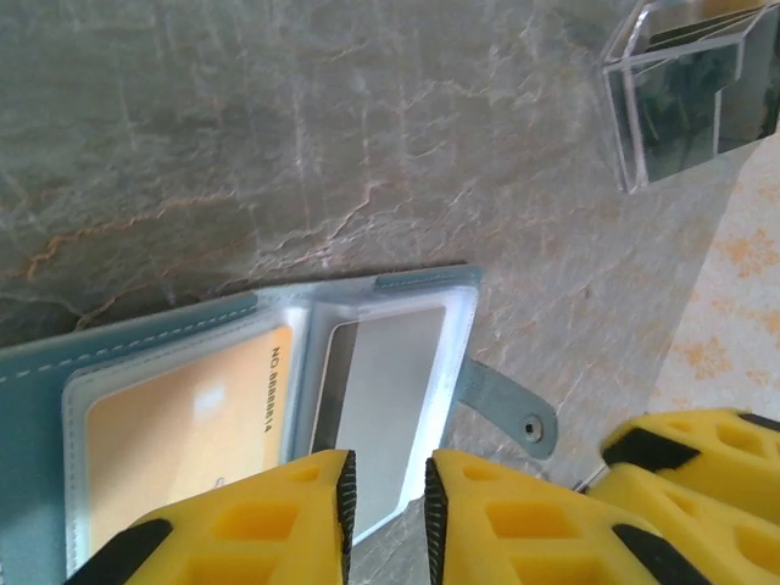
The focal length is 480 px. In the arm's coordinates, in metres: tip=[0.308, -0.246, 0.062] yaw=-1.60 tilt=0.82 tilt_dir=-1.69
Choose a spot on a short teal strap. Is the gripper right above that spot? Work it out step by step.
Short teal strap: at (512, 414)
Spot straight below the gripper: (266, 377)
Error right in the image ≈ 0.086 m
Error up in the image ≈ -0.058 m
Image right, in the arm's axes = (cos(yaw), sin(yaw)) = (cos(-1.60), sin(-1.60)) = (-0.029, -1.000)
Image up, in the arm's axes = (-sin(yaw), cos(yaw)) = (1.000, -0.029)
Move = error right × image right + error up × image up = 0.086 × (-0.029, -1.000) + (-0.058) × (1.000, -0.029) = (-0.060, -0.084) m
Goal = tip + move = (0.308, -0.246) + (-0.060, -0.084) = (0.248, -0.330) m
Length of the move = √((-0.060)² + (-0.084)²) = 0.103 m
Lined up (within 0.02 m)? 0.103 ≥ 0.02, so no
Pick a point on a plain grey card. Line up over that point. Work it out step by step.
Plain grey card: at (390, 367)
Spot straight below the gripper: (266, 377)
Error right in the image ≈ 0.042 m
Error up in the image ≈ -0.020 m (measured in the arm's xy plane; from this camera angle, the point appears above the landing spot)
Image right, in the arm's axes = (cos(yaw), sin(yaw)) = (cos(-1.60), sin(-1.60)) = (-0.029, -1.000)
Image up, in the arm's axes = (-sin(yaw), cos(yaw)) = (1.000, -0.029)
Move = error right × image right + error up × image up = 0.042 × (-0.029, -1.000) + (-0.020) × (1.000, -0.029) = (-0.021, -0.041) m
Goal = tip + move = (0.308, -0.246) + (-0.021, -0.041) = (0.287, -0.287) m
Length of the move = √((-0.021)² + (-0.041)²) = 0.046 m
Already lined up (within 0.02 m)? 0.046 ≥ 0.02, so no
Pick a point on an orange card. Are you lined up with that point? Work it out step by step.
Orange card: at (183, 419)
Spot straight below the gripper: (266, 377)
Error right in the image ≈ -0.022 m
Error up in the image ≈ 0.002 m
Image right, in the arm's axes = (cos(yaw), sin(yaw)) = (cos(-1.60), sin(-1.60)) = (-0.029, -1.000)
Image up, in the arm's axes = (-sin(yaw), cos(yaw)) = (1.000, -0.029)
Move = error right × image right + error up × image up = -0.022 × (-0.029, -1.000) + 0.002 × (1.000, -0.029) = (0.003, 0.022) m
Goal = tip + move = (0.308, -0.246) + (0.003, 0.022) = (0.311, -0.224) m
Length of the move = √(0.003² + 0.022²) = 0.022 m
Lined up (within 0.02 m)? 0.022 ≥ 0.02, so no
